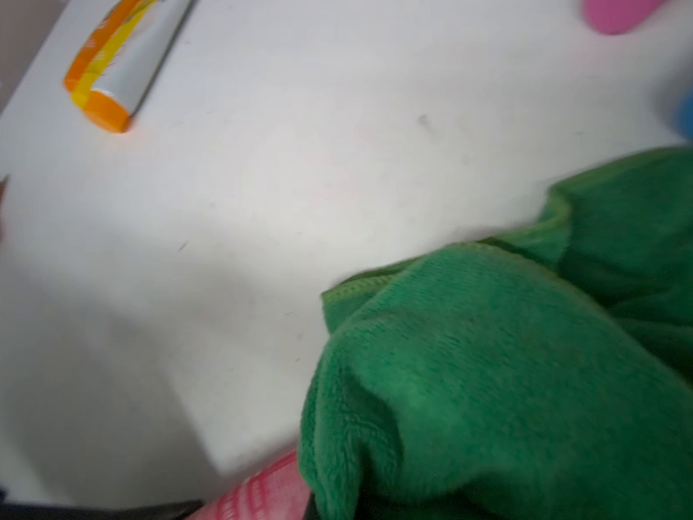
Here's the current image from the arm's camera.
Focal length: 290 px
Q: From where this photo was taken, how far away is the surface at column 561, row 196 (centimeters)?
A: 11.1 cm
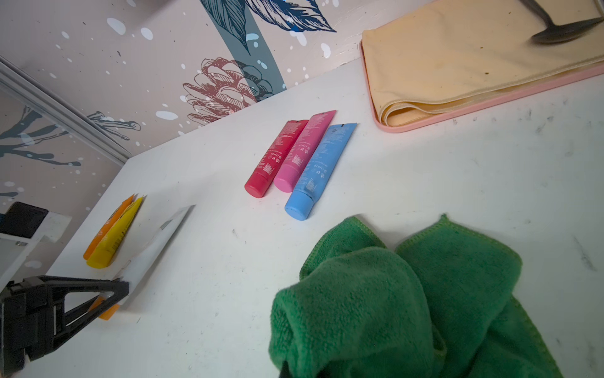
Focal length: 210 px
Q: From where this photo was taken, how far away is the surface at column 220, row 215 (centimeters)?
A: 31.4 cm
